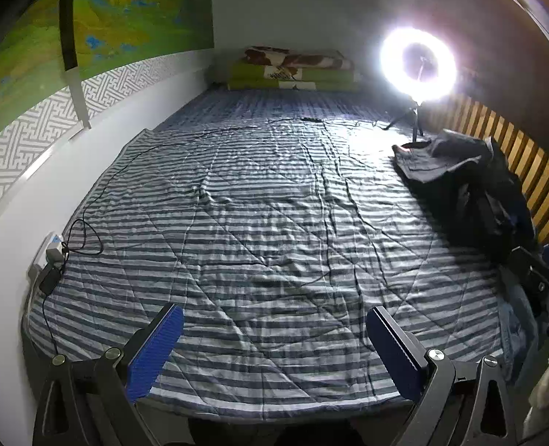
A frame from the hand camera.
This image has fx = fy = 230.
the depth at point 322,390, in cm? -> 22 centimetres
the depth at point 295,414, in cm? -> 19 centimetres
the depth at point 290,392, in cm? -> 22 centimetres
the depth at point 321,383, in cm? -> 22 centimetres
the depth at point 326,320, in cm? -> 29 centimetres
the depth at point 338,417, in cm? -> 19 centimetres
